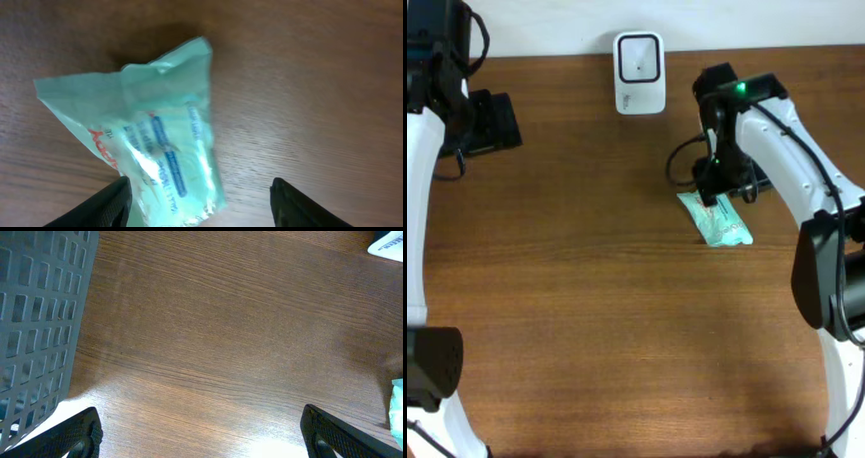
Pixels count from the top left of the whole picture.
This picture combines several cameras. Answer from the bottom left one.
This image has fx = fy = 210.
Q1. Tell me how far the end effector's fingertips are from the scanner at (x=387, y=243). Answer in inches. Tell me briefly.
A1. Approximately 14.3 inches.

